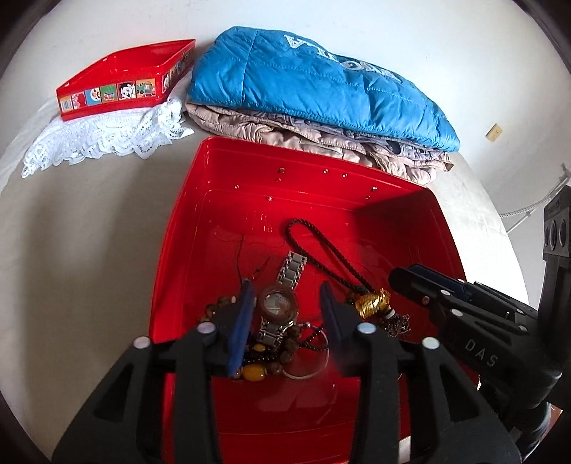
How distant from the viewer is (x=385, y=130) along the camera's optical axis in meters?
0.271

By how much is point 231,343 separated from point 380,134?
324mm

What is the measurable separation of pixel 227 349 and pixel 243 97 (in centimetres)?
26.3

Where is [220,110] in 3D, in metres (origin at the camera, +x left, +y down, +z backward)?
(0.090, -0.169, -0.255)

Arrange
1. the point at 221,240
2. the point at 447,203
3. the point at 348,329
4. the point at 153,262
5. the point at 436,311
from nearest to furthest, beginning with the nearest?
the point at 348,329
the point at 436,311
the point at 153,262
the point at 221,240
the point at 447,203

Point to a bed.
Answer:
(89, 228)

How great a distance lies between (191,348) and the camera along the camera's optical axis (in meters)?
0.064

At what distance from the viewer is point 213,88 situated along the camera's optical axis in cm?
21.2

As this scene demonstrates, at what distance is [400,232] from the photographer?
25.2 cm

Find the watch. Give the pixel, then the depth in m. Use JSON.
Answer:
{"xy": [278, 307], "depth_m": 0.155}

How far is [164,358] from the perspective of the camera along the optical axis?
63mm

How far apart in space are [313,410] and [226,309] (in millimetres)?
124

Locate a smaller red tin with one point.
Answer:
(121, 82)

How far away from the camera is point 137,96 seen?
8.73 inches

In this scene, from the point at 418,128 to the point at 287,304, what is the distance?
32.0cm

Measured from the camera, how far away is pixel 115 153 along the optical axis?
0.207 m

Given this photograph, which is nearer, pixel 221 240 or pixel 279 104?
pixel 221 240

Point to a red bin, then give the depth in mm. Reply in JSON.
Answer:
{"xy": [221, 200], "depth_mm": 212}

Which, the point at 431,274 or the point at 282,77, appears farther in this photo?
the point at 282,77

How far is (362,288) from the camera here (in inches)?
7.71

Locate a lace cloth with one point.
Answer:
(107, 139)

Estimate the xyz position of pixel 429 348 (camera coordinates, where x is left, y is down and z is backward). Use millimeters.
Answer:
(-53, 42, -61)
